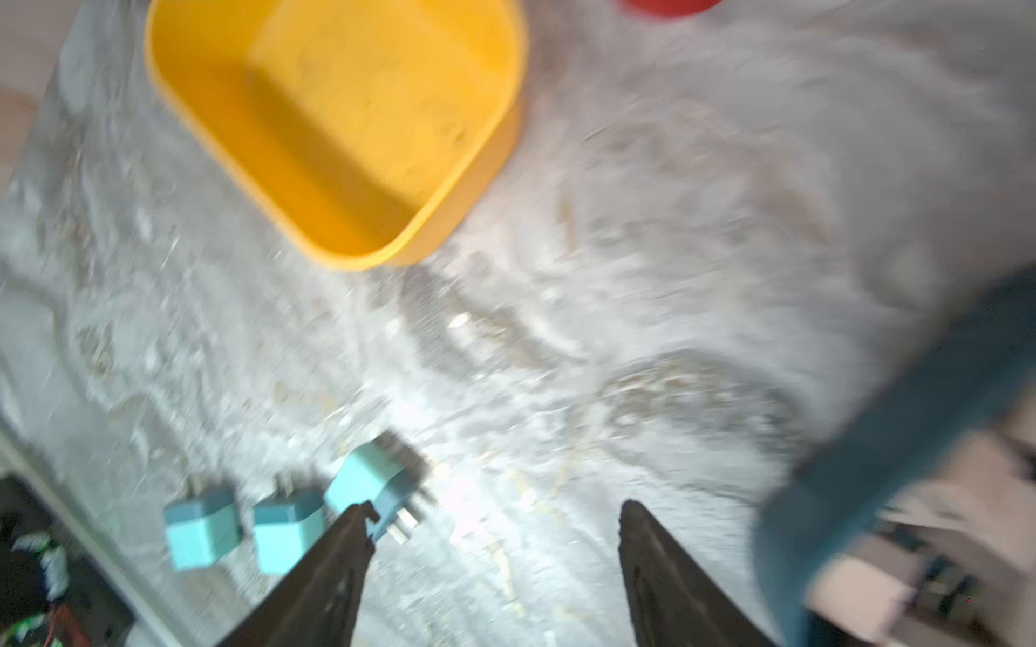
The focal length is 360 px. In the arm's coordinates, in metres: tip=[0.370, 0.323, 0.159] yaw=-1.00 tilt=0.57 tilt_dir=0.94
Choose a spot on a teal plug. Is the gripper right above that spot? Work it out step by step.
Teal plug: pixel (203, 524)
Where the gripper would land: (554, 419)
Gap right in the picture ≈ -0.254 m
Gap up in the picture ≈ -0.081 m
Picture right, in the arm's axes = (cos(yaw), sin(yaw)) = (cos(-1.00), sin(-1.00)) = (0.540, -0.841)
Picture up, in the arm's axes = (-sin(yaw), cos(yaw)) = (0.841, 0.540)
Move = gap right × picture right + gap up × picture up = -0.254 × (0.540, -0.841) + (-0.081) × (0.841, 0.540) = (-0.205, 0.170) m
New position = tip + move = (0.370, 0.323) + (-0.205, 0.170) = (0.165, 0.493) m
Distance to move = √((-0.205)² + 0.170²) = 0.266 m
Lined up (within 0.02 m)? 0.266 ≥ 0.02, so no
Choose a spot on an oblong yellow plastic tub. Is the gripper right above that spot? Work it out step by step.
Oblong yellow plastic tub: pixel (350, 104)
Where the gripper would land: (554, 419)
Gap right in the picture ≈ -0.153 m
Gap up in the picture ≈ 0.215 m
Picture right, in the arm's axes = (cos(yaw), sin(yaw)) = (cos(-1.00), sin(-1.00)) = (0.540, -0.841)
Picture up, in the arm's axes = (-sin(yaw), cos(yaw)) = (0.841, 0.540)
Move = gap right × picture right + gap up × picture up = -0.153 × (0.540, -0.841) + 0.215 × (0.841, 0.540) = (0.098, 0.245) m
New position = tip + move = (0.370, 0.323) + (0.098, 0.245) = (0.468, 0.568) m
Distance to move = √(0.098² + 0.245²) = 0.264 m
Lined up (within 0.02 m)? 0.264 ≥ 0.02, so no
